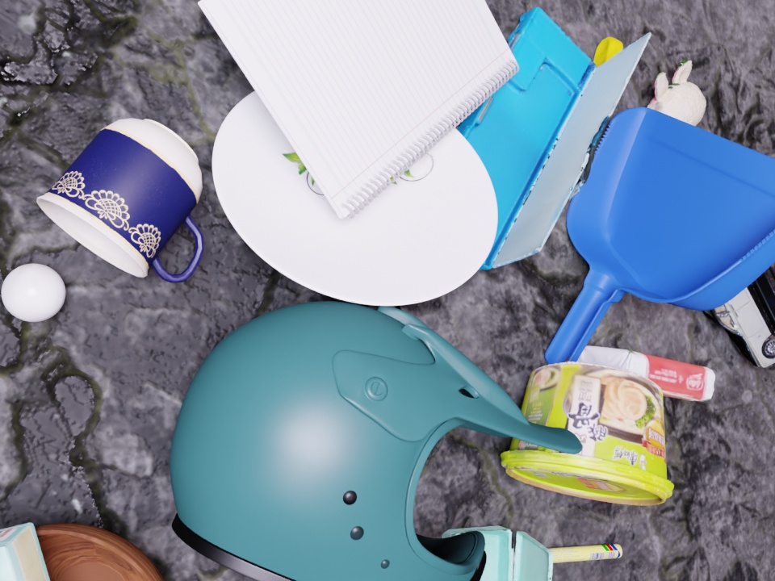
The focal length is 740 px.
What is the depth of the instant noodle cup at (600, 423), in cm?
65.9
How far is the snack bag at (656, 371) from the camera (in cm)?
72.7
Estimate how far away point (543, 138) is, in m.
0.607
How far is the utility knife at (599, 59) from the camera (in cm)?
74.1
